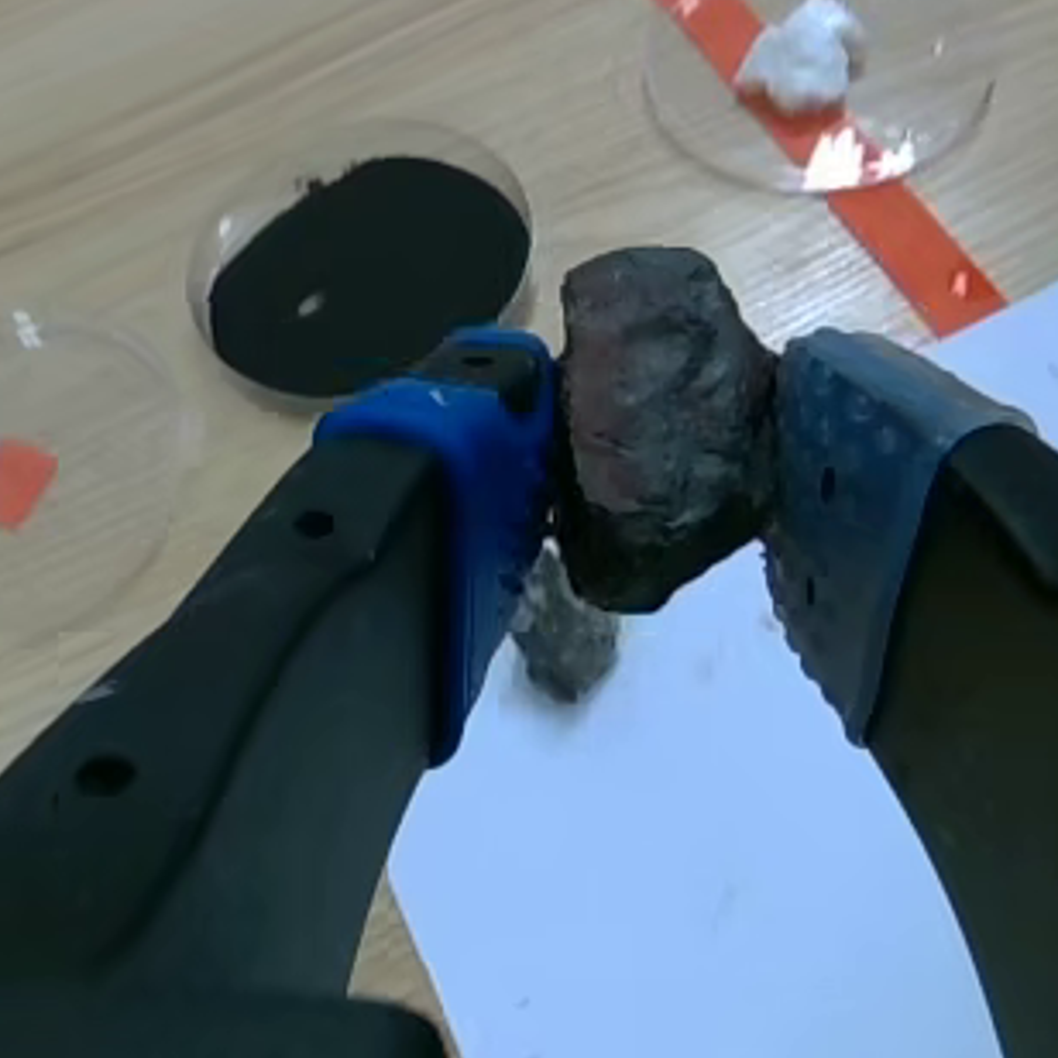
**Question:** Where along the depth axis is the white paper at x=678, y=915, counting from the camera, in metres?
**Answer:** 0.248 m or so.

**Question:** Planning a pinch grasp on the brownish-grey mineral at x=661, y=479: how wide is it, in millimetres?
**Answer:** My estimate is 20 mm.

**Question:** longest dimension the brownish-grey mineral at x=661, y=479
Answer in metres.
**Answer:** It's 0.033 m long.

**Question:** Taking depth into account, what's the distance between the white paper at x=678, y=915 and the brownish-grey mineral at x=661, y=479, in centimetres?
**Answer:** Close to 15.6 cm.

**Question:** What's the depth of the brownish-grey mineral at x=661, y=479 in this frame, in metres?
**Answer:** That's 0.122 m.

